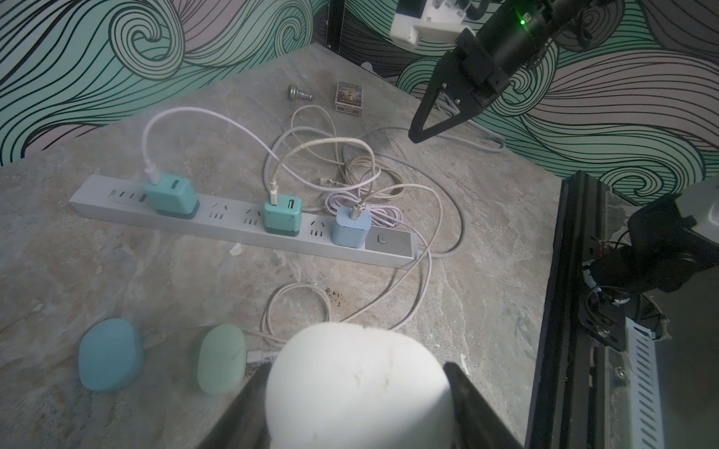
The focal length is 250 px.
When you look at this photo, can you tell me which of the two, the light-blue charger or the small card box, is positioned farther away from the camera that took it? The small card box, I'd say.
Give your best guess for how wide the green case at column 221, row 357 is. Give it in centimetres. Around 4.5 cm across.
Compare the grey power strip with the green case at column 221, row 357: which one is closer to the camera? The green case, by the look of it.
